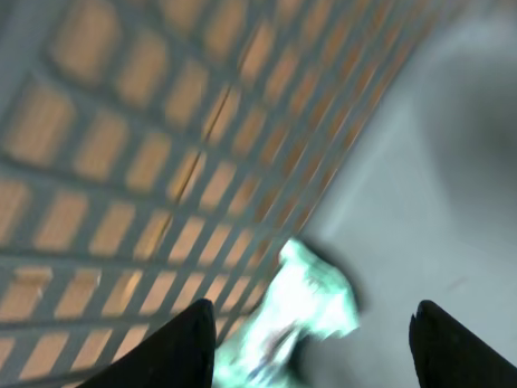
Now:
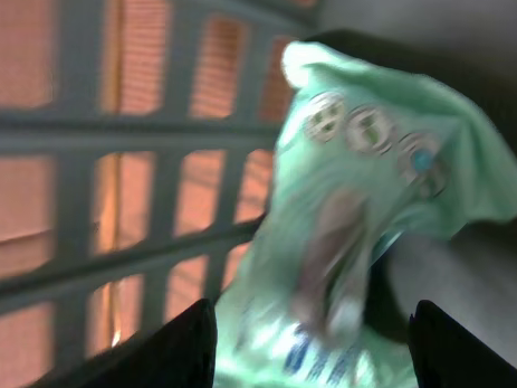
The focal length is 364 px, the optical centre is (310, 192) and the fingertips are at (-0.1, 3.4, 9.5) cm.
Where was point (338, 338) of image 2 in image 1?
[273, 368]
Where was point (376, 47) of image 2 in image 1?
[321, 251]
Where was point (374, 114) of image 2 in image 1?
[313, 280]
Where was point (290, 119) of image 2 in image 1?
[279, 274]
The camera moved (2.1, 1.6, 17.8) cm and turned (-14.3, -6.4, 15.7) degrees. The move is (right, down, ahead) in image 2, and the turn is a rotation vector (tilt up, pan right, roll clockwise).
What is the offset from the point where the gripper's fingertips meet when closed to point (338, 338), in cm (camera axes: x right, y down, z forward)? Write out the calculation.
In image 1: (273, 368)
Lens distortion: small
Corrected for the turn = (273, 368) rotated by (14.3, 6.4, -15.7) degrees = (348, 265)
Parallax in y = 265 - 338 = -73 px
Pixels from centre = 265 - 192 = 73 px
Depth = (focal length * move down - pixels from centre * move ahead) / parallax = (364 * 1.6 - 73 * 17.8) / (-73) = (582.4 - 1299.4) / (-73) = -717 / (-73) = 9.8 cm
Right of the camera = (x - centre x) * depth / focal length = (338 - 310) * 9.8 / 364 = 0.8 cm
Down from the camera = (y - centre y) * depth / focal length = (338 - 192) * 9.8 / 364 = 3.9 cm
From the fingertips = (right, down, depth) - fingertips = (0.8, 3.9, 9.8) - (-0.1, 3.4, 9.5) = (0.9, 0.5, 0.3) cm
If I closed now, would that point be between the fingertips? yes
